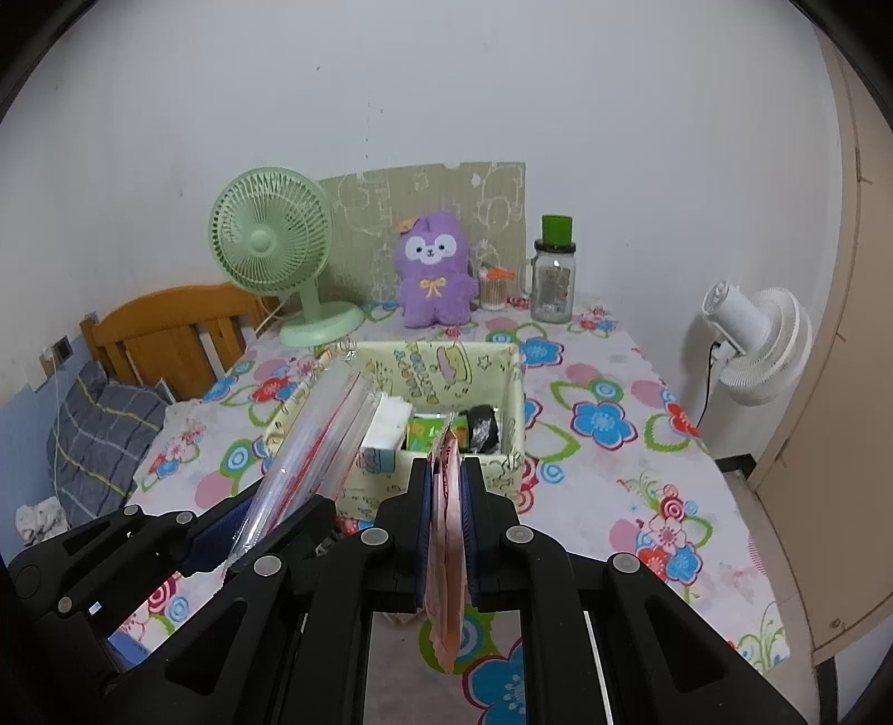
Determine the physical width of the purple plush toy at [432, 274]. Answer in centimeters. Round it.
~13 cm.
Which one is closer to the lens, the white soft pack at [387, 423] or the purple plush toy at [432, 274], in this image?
The white soft pack.
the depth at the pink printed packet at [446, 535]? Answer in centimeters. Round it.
~10 cm.
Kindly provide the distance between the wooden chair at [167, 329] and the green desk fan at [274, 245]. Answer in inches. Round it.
~24 in.
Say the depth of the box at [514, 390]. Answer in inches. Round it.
~10 in.
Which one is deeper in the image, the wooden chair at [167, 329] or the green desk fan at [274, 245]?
The wooden chair.
